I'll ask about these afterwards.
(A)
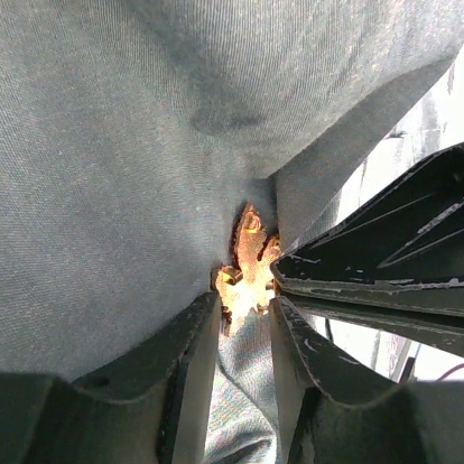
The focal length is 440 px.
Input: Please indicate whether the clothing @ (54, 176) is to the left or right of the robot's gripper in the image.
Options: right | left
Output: left
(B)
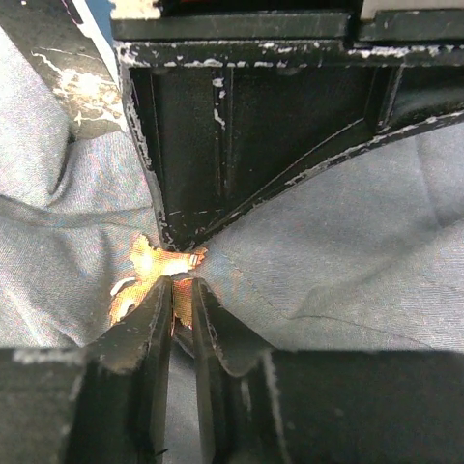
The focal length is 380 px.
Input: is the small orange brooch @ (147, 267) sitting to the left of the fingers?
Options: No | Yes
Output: Yes
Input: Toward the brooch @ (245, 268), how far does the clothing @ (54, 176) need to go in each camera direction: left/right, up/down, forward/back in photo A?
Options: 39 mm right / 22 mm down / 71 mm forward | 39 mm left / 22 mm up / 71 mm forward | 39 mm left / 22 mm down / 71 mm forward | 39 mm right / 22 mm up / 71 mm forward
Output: 39 mm right / 22 mm down / 71 mm forward
